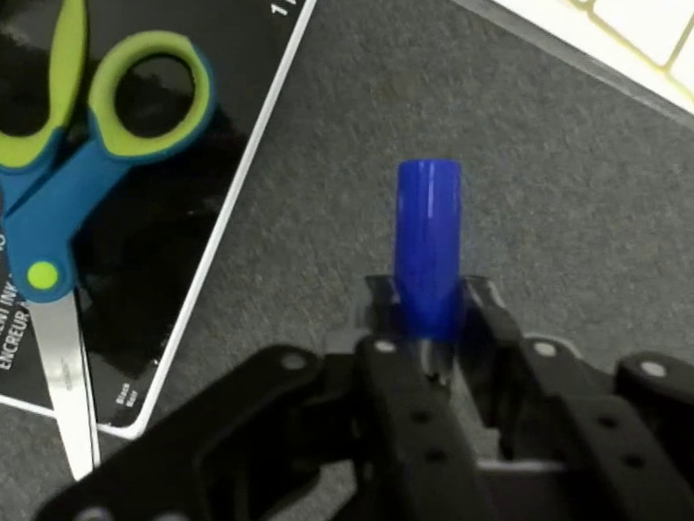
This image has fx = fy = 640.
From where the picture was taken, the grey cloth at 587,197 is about 0.310 m away.
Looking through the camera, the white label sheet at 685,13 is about 0.308 m away.
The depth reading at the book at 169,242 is 0.241 m.
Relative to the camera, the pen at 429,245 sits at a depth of 0.162 m.
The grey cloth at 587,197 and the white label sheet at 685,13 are 0.097 m apart.
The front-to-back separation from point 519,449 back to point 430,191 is 0.035 m.
